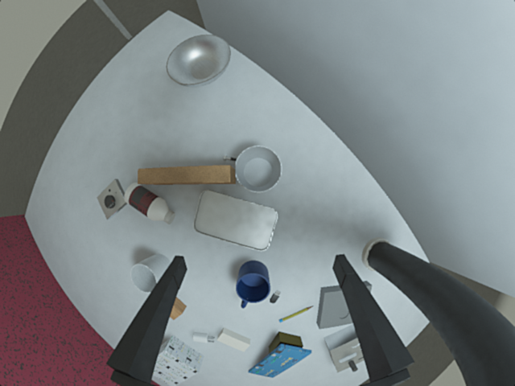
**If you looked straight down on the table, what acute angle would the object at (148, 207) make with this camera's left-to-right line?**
28 deg

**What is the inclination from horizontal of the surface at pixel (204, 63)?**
1 deg

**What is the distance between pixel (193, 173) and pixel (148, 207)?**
6 inches

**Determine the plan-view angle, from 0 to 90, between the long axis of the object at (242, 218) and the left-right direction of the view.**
16 deg

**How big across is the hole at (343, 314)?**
1 inch

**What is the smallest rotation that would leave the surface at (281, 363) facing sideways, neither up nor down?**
71 deg

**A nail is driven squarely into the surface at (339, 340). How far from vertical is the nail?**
89 deg

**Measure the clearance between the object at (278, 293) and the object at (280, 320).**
2 inches

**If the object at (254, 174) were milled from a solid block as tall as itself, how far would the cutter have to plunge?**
3 inches

